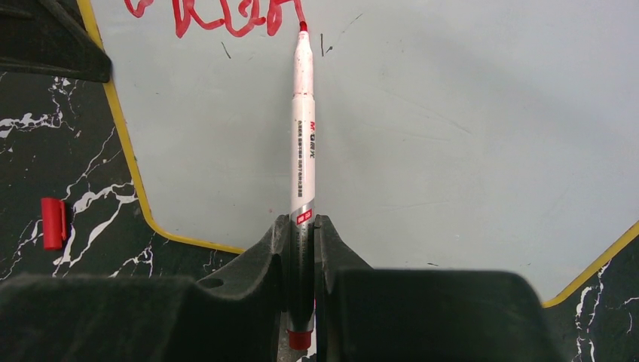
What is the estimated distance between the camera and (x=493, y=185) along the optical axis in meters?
0.17

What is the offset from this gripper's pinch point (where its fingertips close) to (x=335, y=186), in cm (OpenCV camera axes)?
(1.7, -1.6, 3.8)

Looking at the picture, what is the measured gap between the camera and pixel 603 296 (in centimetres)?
26.0

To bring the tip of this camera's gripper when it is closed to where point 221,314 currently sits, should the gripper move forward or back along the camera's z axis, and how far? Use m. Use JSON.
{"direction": "back", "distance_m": 0.103}

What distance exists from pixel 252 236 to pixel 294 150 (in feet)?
0.37

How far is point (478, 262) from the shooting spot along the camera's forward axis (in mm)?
213

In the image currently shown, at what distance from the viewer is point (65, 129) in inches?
11.27

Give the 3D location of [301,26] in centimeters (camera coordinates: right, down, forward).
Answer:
(-0.8, -6.6, 13.5)

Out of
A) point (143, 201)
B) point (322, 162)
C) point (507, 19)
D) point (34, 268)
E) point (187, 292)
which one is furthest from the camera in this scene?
point (34, 268)

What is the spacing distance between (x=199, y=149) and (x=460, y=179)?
14.4 cm

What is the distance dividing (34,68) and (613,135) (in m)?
0.26

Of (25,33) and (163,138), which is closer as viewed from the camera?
(25,33)

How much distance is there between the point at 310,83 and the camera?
13.6 cm

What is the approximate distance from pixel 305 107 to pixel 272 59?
0.03m

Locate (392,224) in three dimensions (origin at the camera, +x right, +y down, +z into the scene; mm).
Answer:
(44, 25, 201)

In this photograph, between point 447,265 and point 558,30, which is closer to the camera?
point 558,30

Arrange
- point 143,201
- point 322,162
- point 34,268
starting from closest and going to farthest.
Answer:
point 322,162 → point 143,201 → point 34,268

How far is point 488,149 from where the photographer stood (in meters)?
0.16

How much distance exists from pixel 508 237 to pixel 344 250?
0.470 feet

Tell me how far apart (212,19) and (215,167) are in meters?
0.08

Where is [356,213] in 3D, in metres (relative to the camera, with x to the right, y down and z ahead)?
(0.022, 0.018, 0.199)

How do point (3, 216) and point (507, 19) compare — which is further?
point (3, 216)

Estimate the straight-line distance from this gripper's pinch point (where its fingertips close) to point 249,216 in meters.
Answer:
0.07

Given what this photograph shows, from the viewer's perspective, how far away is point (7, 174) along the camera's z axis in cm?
27.4

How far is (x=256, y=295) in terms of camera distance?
6.0cm

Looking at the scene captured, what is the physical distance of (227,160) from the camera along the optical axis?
186 mm

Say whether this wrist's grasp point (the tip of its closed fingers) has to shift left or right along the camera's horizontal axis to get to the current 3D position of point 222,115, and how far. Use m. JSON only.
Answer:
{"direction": "left", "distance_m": 0.042}
